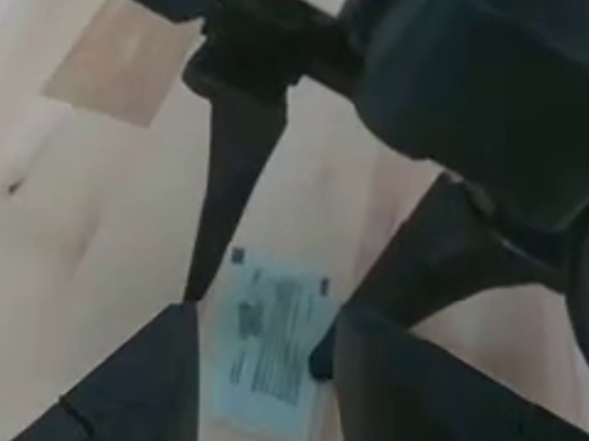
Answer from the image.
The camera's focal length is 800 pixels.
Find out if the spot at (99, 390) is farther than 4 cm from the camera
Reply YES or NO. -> YES
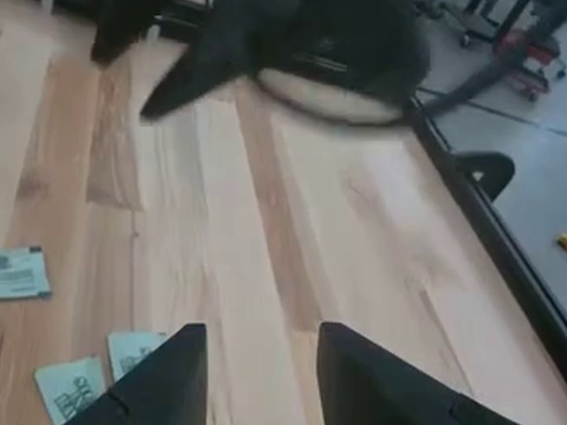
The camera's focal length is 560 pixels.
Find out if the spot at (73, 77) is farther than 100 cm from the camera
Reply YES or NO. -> NO
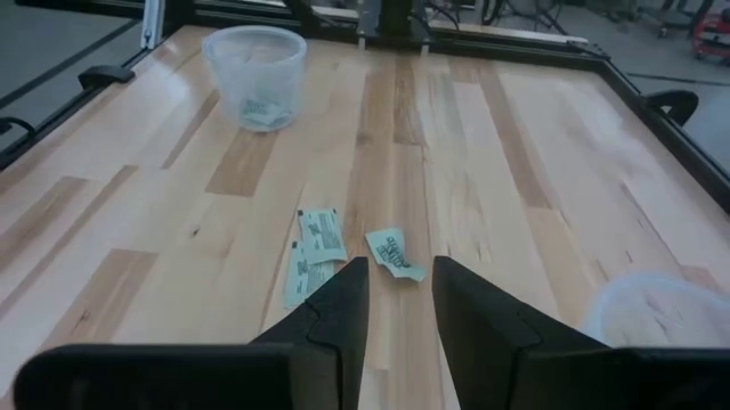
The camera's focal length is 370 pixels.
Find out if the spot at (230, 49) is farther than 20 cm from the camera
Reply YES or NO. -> YES
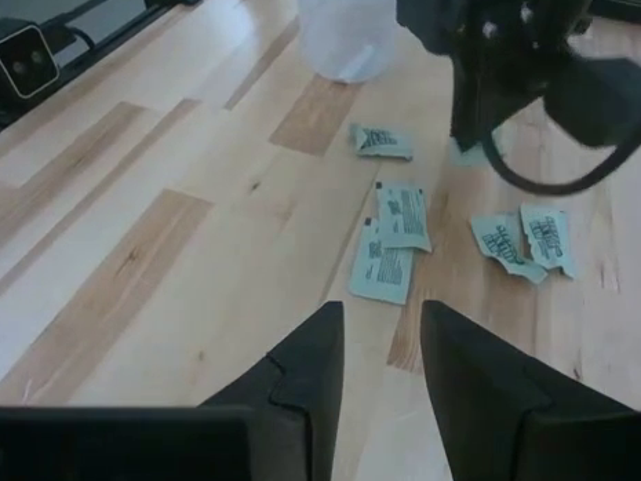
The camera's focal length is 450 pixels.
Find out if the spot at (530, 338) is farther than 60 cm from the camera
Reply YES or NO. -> NO
